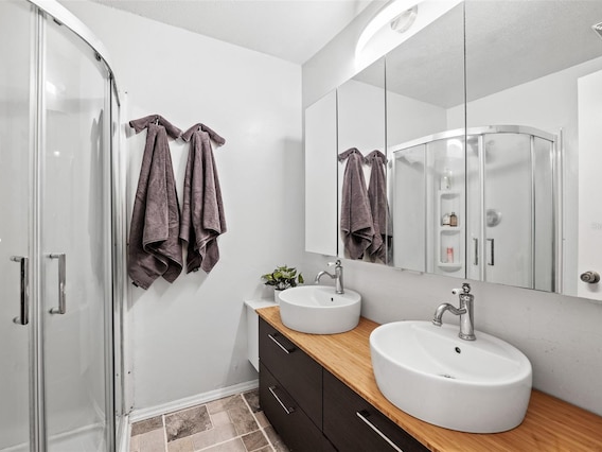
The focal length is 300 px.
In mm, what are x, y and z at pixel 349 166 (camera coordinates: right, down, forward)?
(268, -338, 1693)

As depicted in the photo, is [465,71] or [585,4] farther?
[465,71]

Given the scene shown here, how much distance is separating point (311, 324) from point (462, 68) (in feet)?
3.99

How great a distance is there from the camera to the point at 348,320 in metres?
1.47

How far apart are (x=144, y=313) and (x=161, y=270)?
0.97 feet

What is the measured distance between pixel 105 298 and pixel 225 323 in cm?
83

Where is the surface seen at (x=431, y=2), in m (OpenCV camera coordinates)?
(0.53, -0.91, 1.24)

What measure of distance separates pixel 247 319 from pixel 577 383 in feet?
5.44

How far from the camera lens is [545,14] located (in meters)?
0.91

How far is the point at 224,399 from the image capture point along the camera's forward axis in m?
1.95

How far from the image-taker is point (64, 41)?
94 cm

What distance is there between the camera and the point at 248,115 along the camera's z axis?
204 cm

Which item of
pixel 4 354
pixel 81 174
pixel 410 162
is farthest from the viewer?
pixel 410 162

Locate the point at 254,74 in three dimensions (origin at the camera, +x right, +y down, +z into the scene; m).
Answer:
(-0.33, -1.06, 2.08)

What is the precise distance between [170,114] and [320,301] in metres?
1.47

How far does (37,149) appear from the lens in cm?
85

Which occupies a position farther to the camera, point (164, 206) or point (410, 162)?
point (164, 206)

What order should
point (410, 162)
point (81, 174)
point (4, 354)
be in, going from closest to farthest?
point (4, 354) < point (81, 174) < point (410, 162)

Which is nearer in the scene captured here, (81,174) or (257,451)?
(81,174)

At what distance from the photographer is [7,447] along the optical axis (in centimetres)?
78

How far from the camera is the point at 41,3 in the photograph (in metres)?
0.81

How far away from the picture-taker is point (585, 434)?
2.61ft

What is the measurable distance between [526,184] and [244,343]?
5.99 feet
